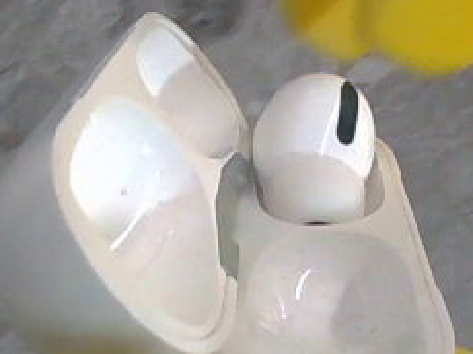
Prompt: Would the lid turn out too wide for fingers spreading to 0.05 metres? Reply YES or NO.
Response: NO

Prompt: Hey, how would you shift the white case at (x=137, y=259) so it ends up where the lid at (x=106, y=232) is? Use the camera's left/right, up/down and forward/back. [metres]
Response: 0.002 to the left / 0.002 up / 0.001 back

